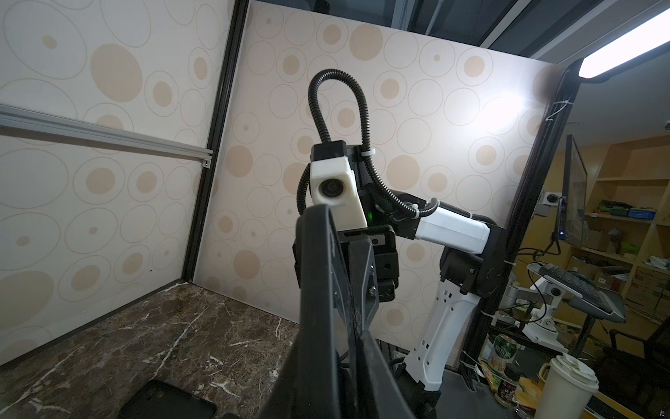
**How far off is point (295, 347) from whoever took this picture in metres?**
0.072 m.

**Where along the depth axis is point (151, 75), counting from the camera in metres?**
0.574 m.

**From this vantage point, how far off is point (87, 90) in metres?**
0.461 m.

